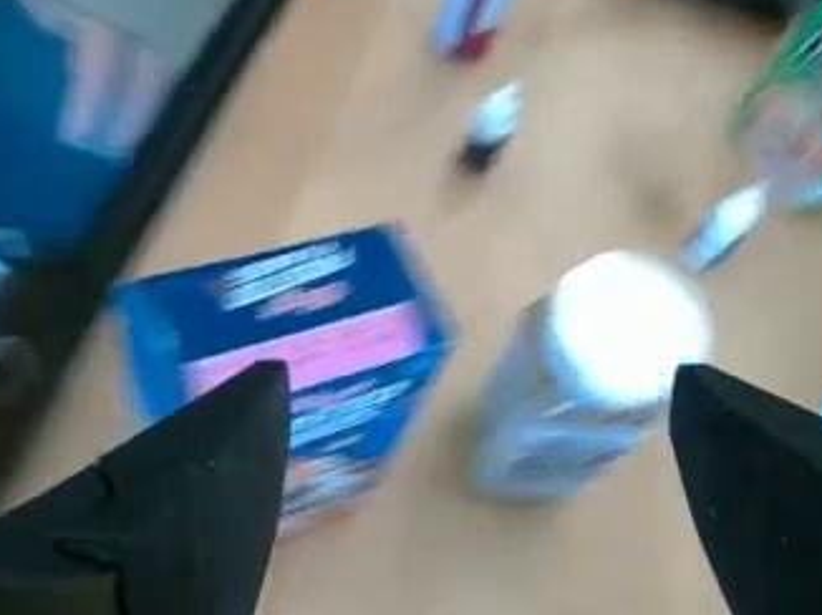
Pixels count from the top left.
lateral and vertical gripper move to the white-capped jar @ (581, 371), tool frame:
4 centimetres right / 6 centimetres down
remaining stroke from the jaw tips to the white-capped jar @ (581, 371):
11 centimetres
